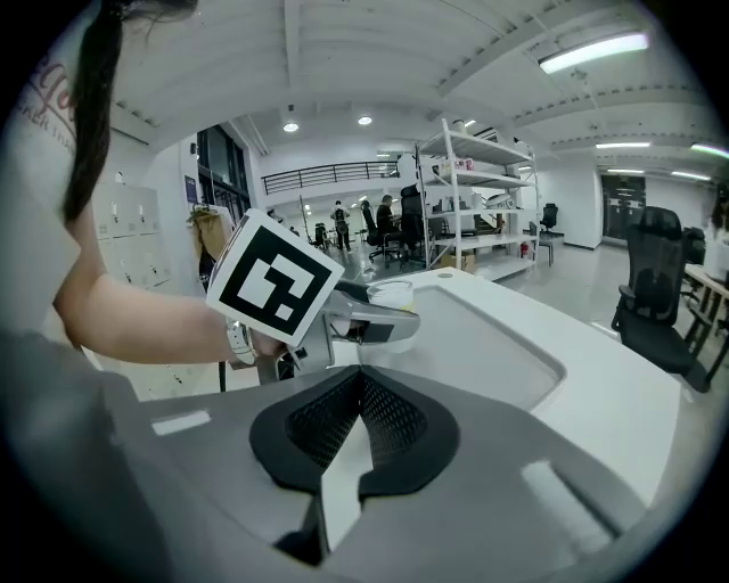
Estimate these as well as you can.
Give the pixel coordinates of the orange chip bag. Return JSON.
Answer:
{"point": null}
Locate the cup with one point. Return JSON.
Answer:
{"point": [391, 295]}
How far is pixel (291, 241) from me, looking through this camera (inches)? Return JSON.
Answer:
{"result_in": 3.7}
